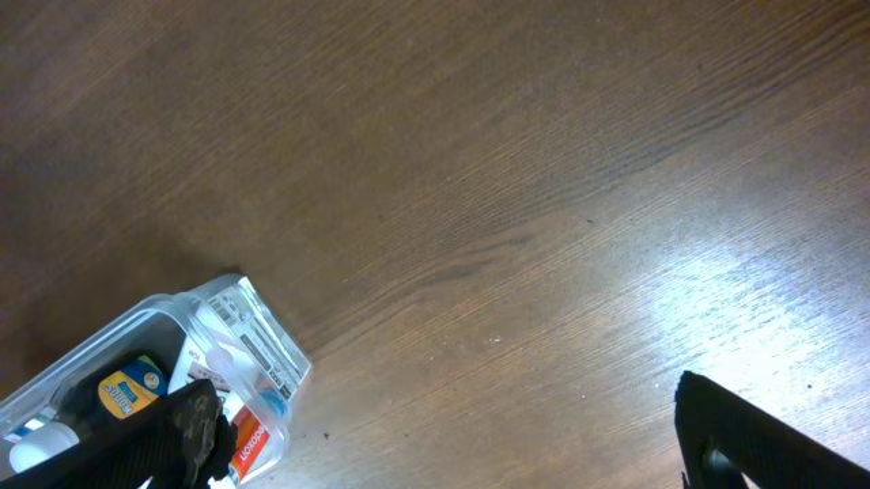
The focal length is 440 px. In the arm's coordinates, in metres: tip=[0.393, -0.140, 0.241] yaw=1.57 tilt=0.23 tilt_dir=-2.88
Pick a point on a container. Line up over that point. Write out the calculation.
Container: at (219, 317)
Where the gripper would land: (453, 222)
Error right in the picture ≈ -0.156 m
Error up in the picture ≈ -0.057 m
Picture right, in the arm's axes = (cos(yaw), sin(yaw)) = (cos(1.57), sin(1.57)) = (0.001, 1.000)
Picture up, in the arm's axes = (-sin(yaw), cos(yaw)) = (-1.000, 0.001)
Move = error right × picture right + error up × picture up = -0.156 × (0.001, 1.000) + (-0.057) × (-1.000, 0.001) = (0.057, -0.156) m
New position = tip + move = (0.393, -0.140) + (0.057, -0.156) = (0.450, -0.296) m
Distance to move = √(0.057² + (-0.156)²) = 0.166 m
Lined up to begin with (within 0.02 m)? 0.166 ≥ 0.02, so no
